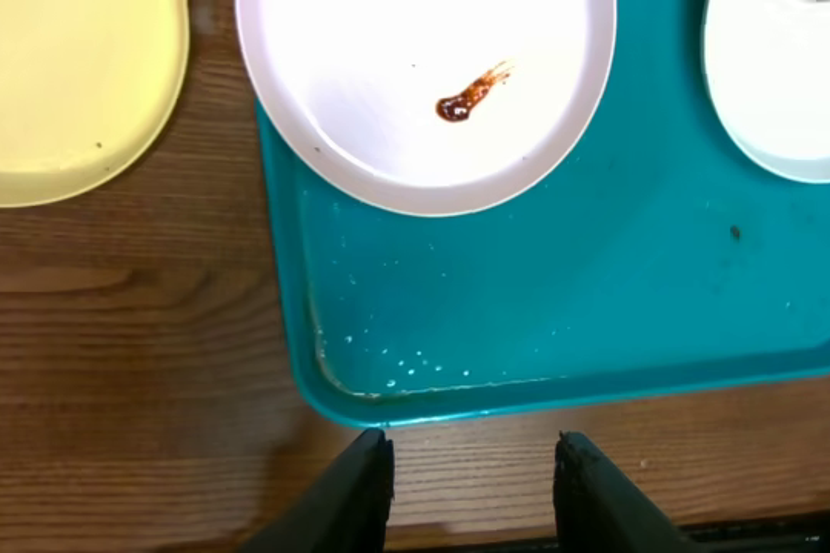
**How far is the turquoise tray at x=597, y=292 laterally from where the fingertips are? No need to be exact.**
8 centimeters to the right

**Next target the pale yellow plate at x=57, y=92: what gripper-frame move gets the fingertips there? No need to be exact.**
20 centimeters to the left, then 5 centimeters up, then 19 centimeters forward

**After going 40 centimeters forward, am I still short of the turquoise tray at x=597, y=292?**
no

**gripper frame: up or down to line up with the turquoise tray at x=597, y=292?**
down

